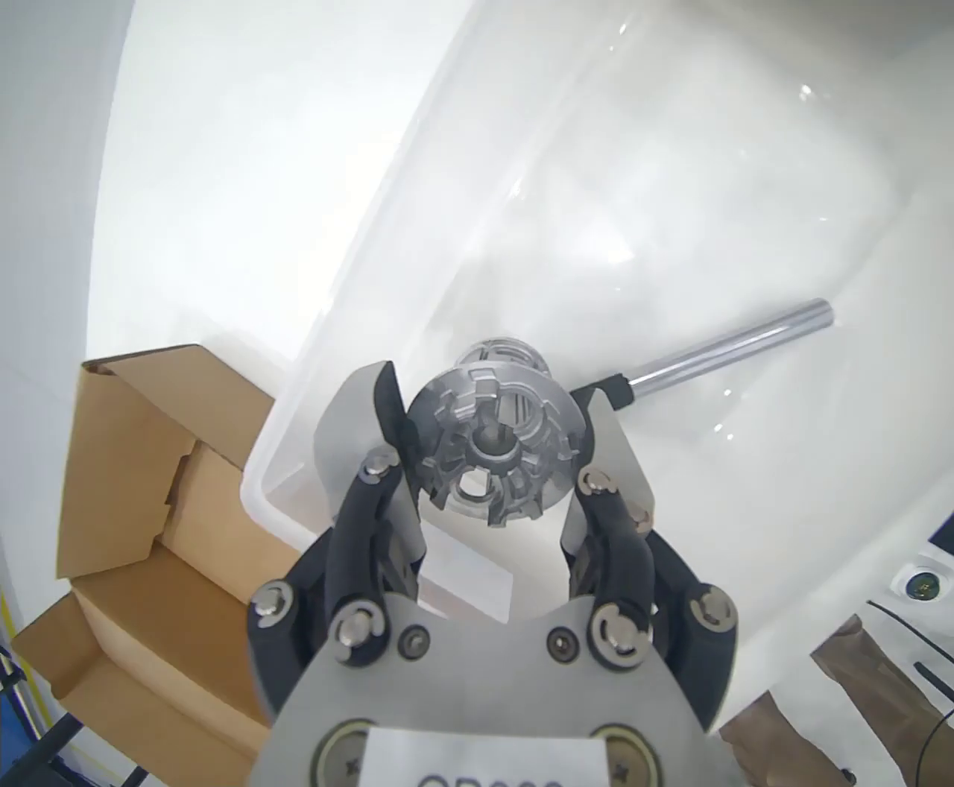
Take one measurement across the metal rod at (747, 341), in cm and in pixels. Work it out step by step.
Physical size ≈ 10.5 cm
Opposite edges: (630, 386), (833, 309)
Size in pixels = sqrt((833 - 630)^2 + (386 - 309)^2) = 217 px
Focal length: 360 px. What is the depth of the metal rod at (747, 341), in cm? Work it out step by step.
Depth = focal length * physical size / size in pixels = 360 * 10.5 / 217 = 17.4 cm
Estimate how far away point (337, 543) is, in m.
0.078
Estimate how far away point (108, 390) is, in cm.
18.8
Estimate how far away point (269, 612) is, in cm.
7.0
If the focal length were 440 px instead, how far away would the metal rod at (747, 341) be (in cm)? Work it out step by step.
Depth = focal length * physical size / size in pixels = 440 * 10.5 / 217 = 21.3 cm
